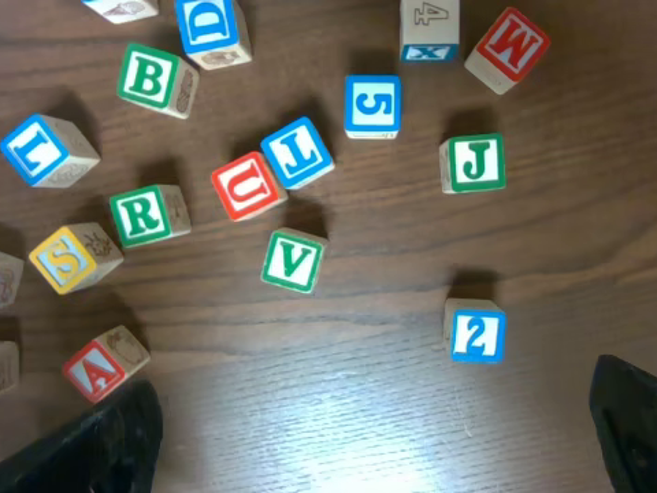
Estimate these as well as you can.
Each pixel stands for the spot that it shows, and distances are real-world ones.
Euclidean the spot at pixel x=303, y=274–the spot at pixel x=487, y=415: 15.4cm.
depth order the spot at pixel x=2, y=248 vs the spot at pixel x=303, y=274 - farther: The spot at pixel x=2, y=248.
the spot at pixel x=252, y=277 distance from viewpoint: 28.7cm.
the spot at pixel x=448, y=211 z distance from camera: 27.1cm.
